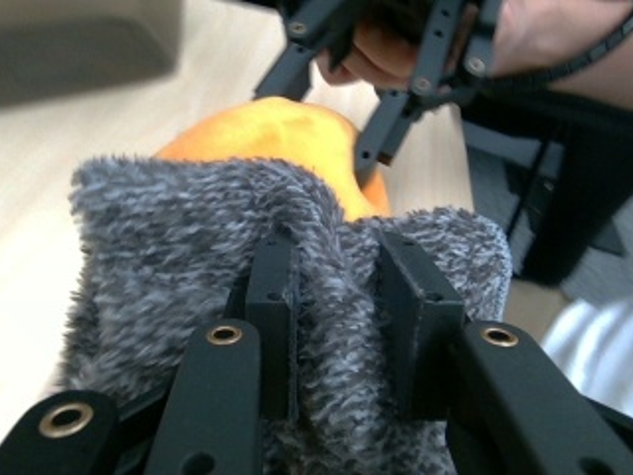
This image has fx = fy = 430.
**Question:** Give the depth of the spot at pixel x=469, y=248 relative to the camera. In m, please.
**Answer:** Approximately 0.096 m.

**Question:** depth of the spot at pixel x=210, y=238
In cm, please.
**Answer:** 8.8 cm, roughly.

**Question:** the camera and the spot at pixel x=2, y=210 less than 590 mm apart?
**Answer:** Yep

